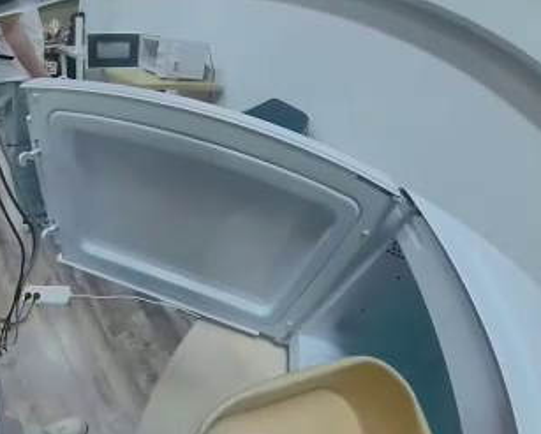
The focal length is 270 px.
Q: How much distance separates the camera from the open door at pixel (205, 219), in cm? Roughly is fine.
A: 27
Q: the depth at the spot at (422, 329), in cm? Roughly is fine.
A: 35
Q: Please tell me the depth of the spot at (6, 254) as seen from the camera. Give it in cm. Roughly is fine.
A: 94
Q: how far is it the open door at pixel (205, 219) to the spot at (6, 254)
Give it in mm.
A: 1422
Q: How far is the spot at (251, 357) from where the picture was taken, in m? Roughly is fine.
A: 0.33
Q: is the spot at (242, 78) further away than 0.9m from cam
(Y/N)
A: Y
